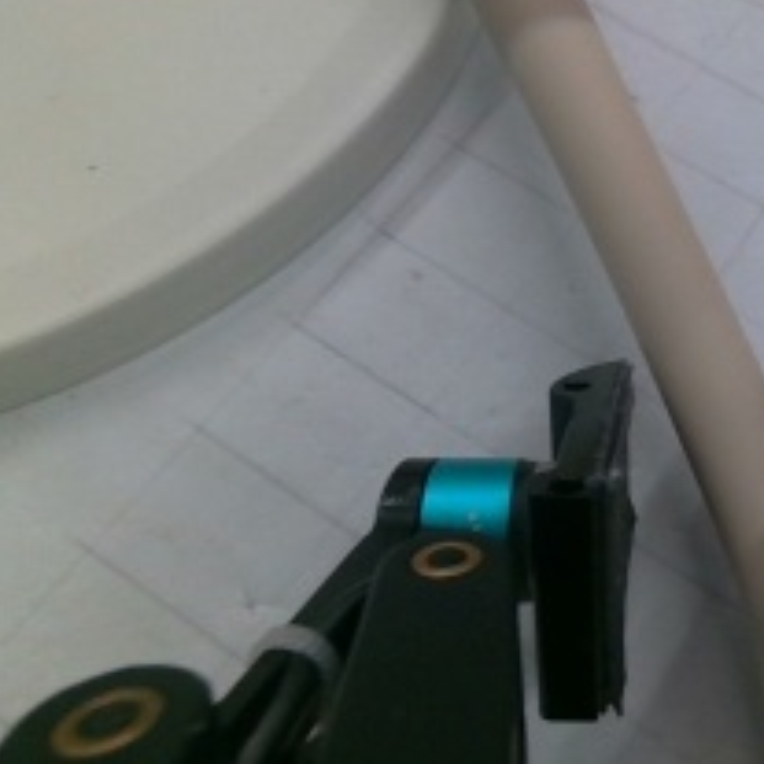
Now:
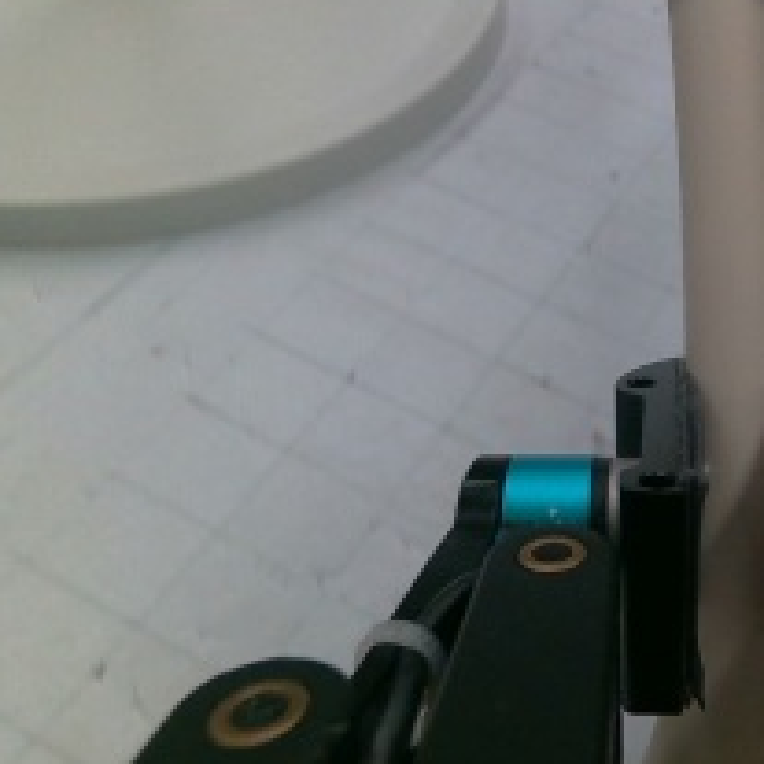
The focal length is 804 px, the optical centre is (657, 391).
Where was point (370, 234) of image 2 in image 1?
[212, 445]
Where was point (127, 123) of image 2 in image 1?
out of view
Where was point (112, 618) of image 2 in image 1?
out of view
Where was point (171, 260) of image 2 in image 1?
out of view
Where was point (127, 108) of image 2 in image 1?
out of view
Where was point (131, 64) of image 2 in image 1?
out of view
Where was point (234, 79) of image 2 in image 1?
out of view
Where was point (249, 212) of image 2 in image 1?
out of view
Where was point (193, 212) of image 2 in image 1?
out of view
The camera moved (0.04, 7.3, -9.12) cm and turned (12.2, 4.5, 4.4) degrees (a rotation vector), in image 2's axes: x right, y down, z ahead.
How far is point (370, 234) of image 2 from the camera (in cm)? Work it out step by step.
Same point in image 1: (212, 445)
Lens distortion: small
Corrected for the turn = (212, 445) rotated by (-12.2, -4.5, -4.4) degrees = (116, 670)
Shift in y = 670 - 234 = 436 px
Pixels from centre = 670 - 391 = 279 px
Depth = (focal length * move down - pixels from centre * move ahead) / shift = (804 * 7.3 - 279 * (-9.12)) / 436 = (5869.2 - (-2544.48)) / 436 = 8413.68 / 436 = 19.3 cm
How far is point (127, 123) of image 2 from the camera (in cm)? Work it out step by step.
Same point in image 1: out of view, so can't triangulate
Depth ~ 18.7 cm
